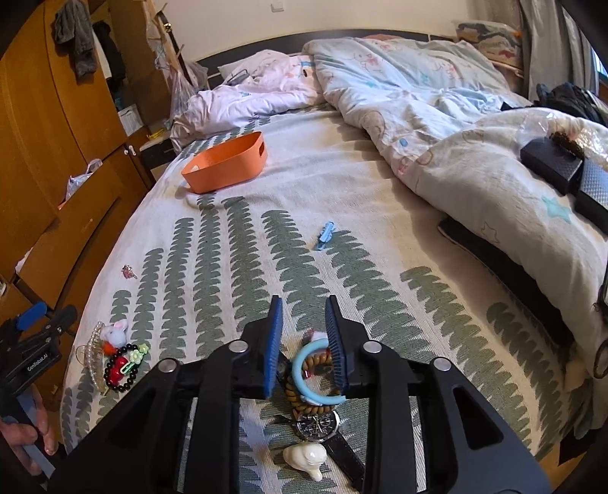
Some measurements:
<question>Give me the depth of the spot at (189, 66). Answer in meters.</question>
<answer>1.014 m.</answer>
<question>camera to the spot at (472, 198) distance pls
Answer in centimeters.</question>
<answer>22.5 cm.</answer>
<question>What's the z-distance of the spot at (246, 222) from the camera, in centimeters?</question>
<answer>38.0 cm.</answer>
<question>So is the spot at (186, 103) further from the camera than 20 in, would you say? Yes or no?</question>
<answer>Yes.</answer>
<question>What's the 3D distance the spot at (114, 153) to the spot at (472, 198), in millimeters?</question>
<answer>1774 mm.</answer>
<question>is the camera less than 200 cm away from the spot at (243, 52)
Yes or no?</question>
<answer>Yes.</answer>
